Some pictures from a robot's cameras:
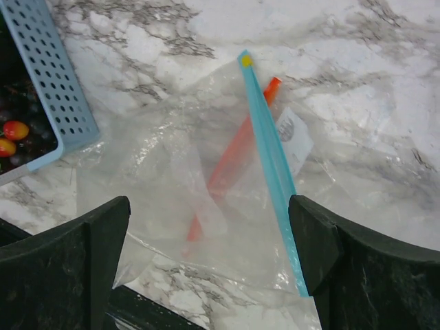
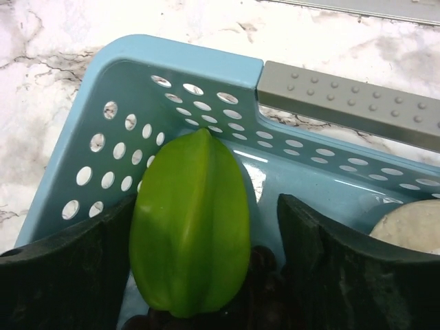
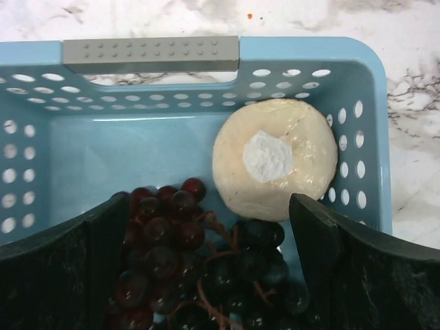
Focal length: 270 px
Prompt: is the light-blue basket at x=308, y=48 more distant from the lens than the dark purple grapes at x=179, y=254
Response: No.

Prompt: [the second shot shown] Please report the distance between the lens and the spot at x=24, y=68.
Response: 217 mm.

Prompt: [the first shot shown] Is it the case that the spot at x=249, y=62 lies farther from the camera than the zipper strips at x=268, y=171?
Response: Yes.

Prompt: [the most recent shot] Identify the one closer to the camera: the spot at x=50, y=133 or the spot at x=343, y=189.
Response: The spot at x=343, y=189.

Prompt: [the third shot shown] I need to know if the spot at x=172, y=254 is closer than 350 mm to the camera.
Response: Yes.

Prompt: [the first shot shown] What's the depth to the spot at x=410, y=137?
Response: 304 mm.

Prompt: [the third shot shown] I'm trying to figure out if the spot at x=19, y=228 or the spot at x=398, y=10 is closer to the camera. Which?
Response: The spot at x=19, y=228.

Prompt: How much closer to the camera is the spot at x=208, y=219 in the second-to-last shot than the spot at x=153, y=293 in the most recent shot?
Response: 27 mm.

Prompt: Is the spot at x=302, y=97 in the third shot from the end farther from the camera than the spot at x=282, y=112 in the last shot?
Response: Yes.

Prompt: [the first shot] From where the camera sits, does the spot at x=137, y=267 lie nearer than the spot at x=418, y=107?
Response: No.

